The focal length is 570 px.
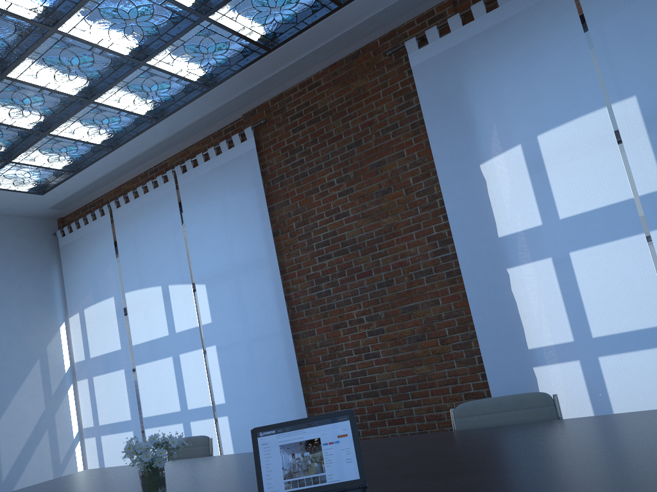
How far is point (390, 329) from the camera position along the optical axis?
16.3 ft

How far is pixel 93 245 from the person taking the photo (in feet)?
24.4

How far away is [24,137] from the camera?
5610 mm

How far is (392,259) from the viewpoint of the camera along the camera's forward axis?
4980 mm

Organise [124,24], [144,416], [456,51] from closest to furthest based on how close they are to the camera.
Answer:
1. [124,24]
2. [456,51]
3. [144,416]

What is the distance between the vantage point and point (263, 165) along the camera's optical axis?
19.2 ft

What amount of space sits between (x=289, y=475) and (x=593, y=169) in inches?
124

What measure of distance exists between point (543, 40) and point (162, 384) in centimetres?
523

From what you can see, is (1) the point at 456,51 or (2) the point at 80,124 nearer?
(1) the point at 456,51

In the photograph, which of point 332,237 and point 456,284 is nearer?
point 456,284

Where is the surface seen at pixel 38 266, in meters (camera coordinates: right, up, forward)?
(-3.92, 0.03, 7.68)

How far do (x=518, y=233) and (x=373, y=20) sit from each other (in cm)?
218

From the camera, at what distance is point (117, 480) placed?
11.9ft

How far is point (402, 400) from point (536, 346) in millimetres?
1272

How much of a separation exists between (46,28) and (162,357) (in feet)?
12.2

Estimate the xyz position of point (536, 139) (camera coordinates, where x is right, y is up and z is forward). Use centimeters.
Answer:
(154, 96, 422)

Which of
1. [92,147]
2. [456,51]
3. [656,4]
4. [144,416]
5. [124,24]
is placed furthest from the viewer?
[144,416]

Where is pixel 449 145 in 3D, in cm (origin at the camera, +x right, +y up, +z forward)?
(98, 100, 461)

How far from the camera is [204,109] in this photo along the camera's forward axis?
5.76m

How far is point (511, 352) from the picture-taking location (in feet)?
14.1

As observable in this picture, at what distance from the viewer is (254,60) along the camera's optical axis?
5071 mm

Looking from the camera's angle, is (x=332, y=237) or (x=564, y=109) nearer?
(x=564, y=109)

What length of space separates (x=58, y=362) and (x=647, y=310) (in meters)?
6.92
